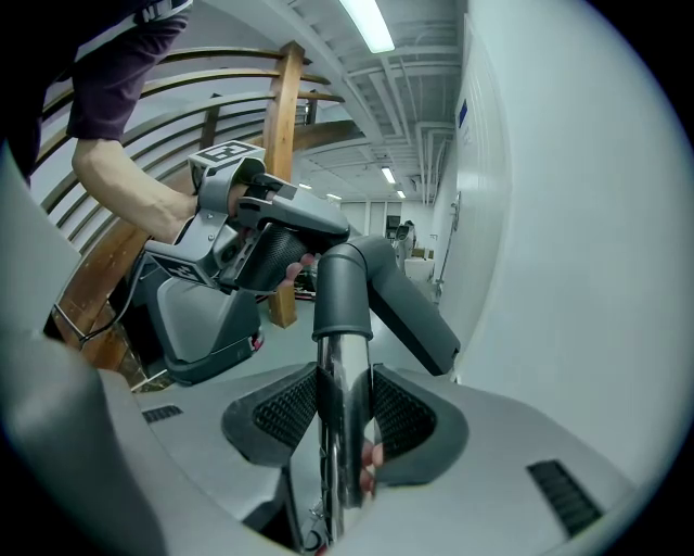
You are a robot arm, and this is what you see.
Which is farther from the spot the photo was taken from, the surface at column 197, row 301 or the surface at column 419, row 205? -> the surface at column 419, row 205
What depth would a depth sensor at the camera report for the surface at column 334, row 151? -> about 3.021 meters
Tell me the distance between the camera and the surface at column 265, row 219. -> about 0.139 meters
